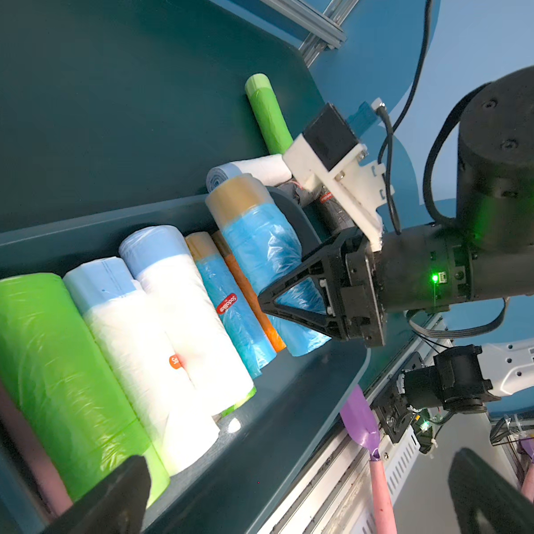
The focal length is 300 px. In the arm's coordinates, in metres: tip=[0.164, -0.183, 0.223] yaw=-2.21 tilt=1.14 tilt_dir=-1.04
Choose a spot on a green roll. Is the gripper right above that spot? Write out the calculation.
Green roll: pixel (28, 325)
Spot straight below the gripper: (121, 467)
Gap right in the image: about -0.084 m
Gap up in the image: about 0.062 m
Image right, in the arm's axes = (cos(yaw), sin(yaw)) = (cos(-2.21), sin(-2.21)) = (-0.597, -0.803)
Image up, in the arm's axes = (-sin(yaw), cos(yaw)) = (0.803, -0.597)
Move = gap right * image right + gap up * image up = -0.084 * (-0.597, -0.803) + 0.062 * (0.803, -0.597) = (0.100, 0.030) m
New position = tip + move = (0.164, -0.183) + (0.100, 0.030) = (0.264, -0.153) m
Distance to move = sqrt(0.100^2 + 0.030^2) = 0.104 m
Lined up (within 0.02 m)? 0.104 >= 0.02, so no
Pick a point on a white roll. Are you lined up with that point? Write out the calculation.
White roll: pixel (155, 252)
Spot straight below the gripper: (121, 467)
Gap right in the image: about -0.031 m, ignoring height (the point only appears right of the landing spot because of the viewpoint)
Gap up in the image: about 0.131 m
Image right, in the arm's axes = (cos(yaw), sin(yaw)) = (cos(-2.21), sin(-2.21)) = (-0.597, -0.803)
Image up, in the arm's axes = (-sin(yaw), cos(yaw)) = (0.803, -0.597)
Move = gap right * image right + gap up * image up = -0.031 * (-0.597, -0.803) + 0.131 * (0.803, -0.597) = (0.124, -0.053) m
New position = tip + move = (0.164, -0.183) + (0.124, -0.053) = (0.288, -0.236) m
Distance to move = sqrt(0.124^2 + (-0.053)^2) = 0.135 m
Lined up (within 0.02 m)? 0.135 >= 0.02, so no
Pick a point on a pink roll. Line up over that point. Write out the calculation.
Pink roll: pixel (51, 488)
Spot straight below the gripper: (121, 467)
Gap right in the image: about -0.046 m
Gap up in the image: about -0.010 m
Image right, in the arm's axes = (cos(yaw), sin(yaw)) = (cos(-2.21), sin(-2.21)) = (-0.597, -0.803)
Image up, in the arm's axes = (-sin(yaw), cos(yaw)) = (0.803, -0.597)
Move = gap right * image right + gap up * image up = -0.046 * (-0.597, -0.803) + (-0.010) * (0.803, -0.597) = (0.019, 0.043) m
New position = tip + move = (0.164, -0.183) + (0.019, 0.043) = (0.183, -0.140) m
Distance to move = sqrt(0.019^2 + 0.043^2) = 0.047 m
Lined up before the move (within 0.02 m)? 0.047 >= 0.02, so no
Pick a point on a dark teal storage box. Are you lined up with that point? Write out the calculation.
Dark teal storage box: pixel (224, 495)
Spot straight below the gripper: (121, 467)
Gap right in the image: about 0.080 m
Gap up in the image: about -0.019 m
Image right, in the arm's axes = (cos(yaw), sin(yaw)) = (cos(-2.21), sin(-2.21)) = (-0.597, -0.803)
Image up, in the arm's axes = (-sin(yaw), cos(yaw)) = (0.803, -0.597)
Move = gap right * image right + gap up * image up = 0.080 * (-0.597, -0.803) + (-0.019) * (0.803, -0.597) = (-0.063, -0.053) m
New position = tip + move = (0.164, -0.183) + (-0.063, -0.053) = (0.101, -0.236) m
Distance to move = sqrt((-0.063)^2 + (-0.053)^2) = 0.082 m
Lined up (within 0.02 m)? 0.082 >= 0.02, so no
